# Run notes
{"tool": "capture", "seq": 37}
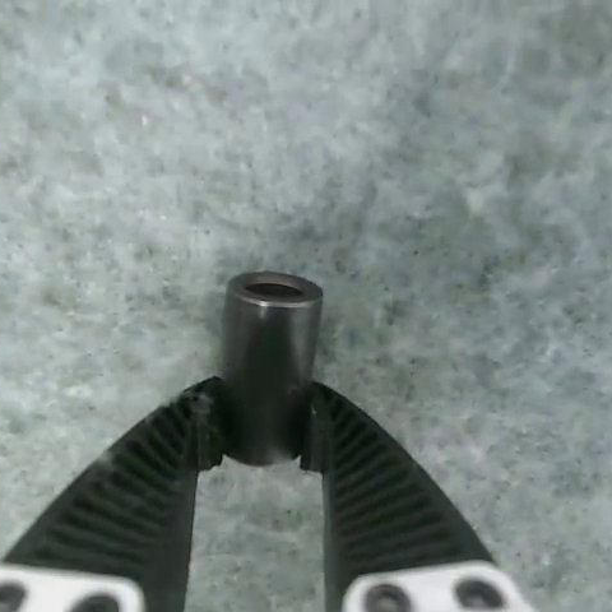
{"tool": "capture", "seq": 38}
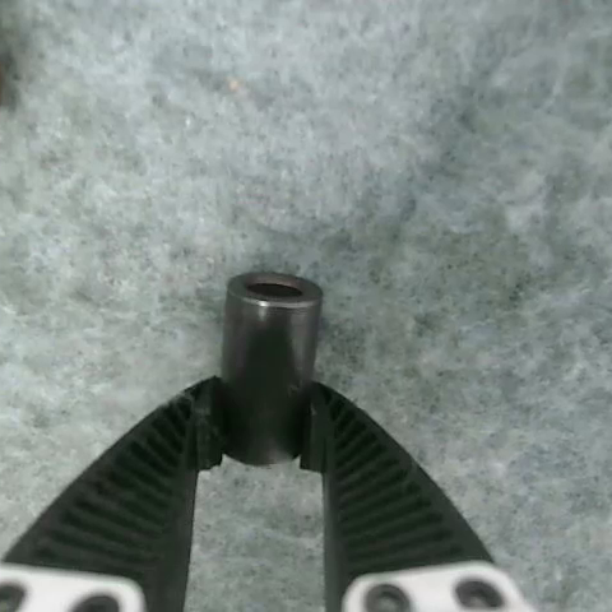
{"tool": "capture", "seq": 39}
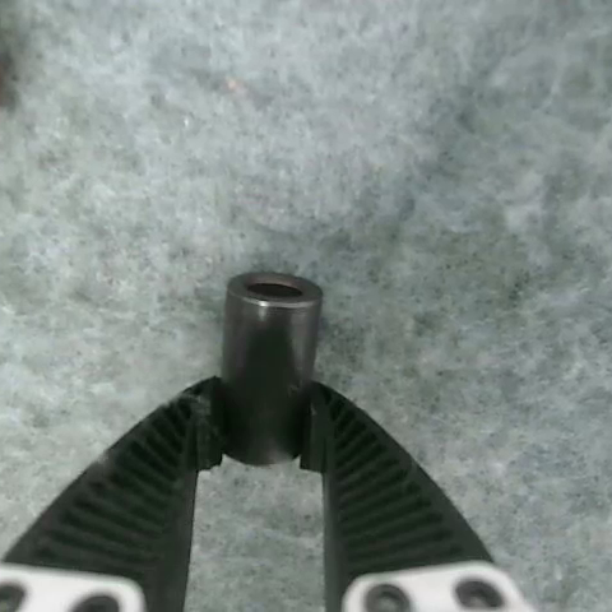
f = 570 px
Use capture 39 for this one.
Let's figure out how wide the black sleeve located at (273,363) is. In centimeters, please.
1.8 centimeters
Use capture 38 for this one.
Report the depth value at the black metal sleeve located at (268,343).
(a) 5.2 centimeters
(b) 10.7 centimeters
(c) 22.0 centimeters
(b) 10.7 centimeters
